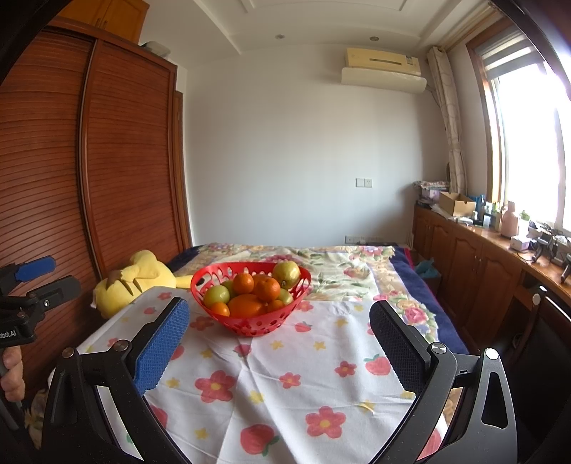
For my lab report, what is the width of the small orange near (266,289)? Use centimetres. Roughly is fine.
4

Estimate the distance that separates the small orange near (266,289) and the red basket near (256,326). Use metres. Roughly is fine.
0.07

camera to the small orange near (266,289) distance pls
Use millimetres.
382

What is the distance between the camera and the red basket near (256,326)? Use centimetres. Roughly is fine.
35

